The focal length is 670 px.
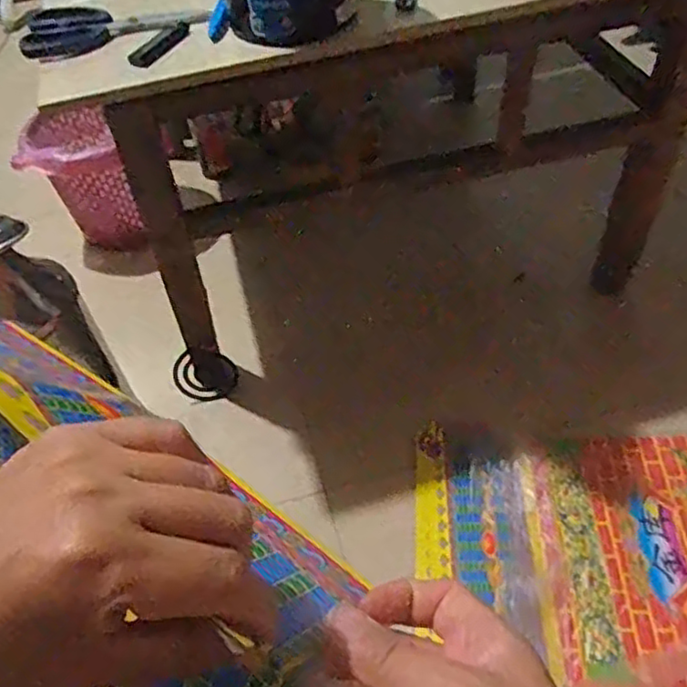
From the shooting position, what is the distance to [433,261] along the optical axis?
1028 mm

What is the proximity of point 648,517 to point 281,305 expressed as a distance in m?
0.611

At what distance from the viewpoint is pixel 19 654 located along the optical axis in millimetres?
193

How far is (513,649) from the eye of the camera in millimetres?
245

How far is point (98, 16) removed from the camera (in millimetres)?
683

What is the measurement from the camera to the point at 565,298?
1.042 meters

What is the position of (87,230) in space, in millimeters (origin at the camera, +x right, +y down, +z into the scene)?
(-483, -213, 1254)

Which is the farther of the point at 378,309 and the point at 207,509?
the point at 378,309

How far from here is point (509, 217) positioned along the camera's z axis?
3.282 feet

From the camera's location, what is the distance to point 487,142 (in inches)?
37.82

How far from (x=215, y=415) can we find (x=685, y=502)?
2.180 ft

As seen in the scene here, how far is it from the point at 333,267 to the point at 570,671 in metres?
0.649

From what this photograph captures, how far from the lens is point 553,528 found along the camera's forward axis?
850mm

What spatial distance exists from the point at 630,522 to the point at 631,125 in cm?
53.3

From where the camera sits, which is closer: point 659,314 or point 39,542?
point 39,542

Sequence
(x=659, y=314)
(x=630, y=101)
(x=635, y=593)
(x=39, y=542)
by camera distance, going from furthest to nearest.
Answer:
(x=659, y=314) > (x=630, y=101) > (x=635, y=593) > (x=39, y=542)

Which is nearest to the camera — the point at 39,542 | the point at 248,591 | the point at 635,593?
the point at 39,542

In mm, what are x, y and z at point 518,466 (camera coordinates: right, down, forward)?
(240, 168, 912)

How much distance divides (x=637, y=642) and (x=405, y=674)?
0.644 metres

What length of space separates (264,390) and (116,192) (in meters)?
0.487

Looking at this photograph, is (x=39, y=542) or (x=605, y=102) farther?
(x=605, y=102)

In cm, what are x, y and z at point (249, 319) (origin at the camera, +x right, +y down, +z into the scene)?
(-15.3, -3.9, 108.0)

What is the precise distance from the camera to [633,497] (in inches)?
34.37
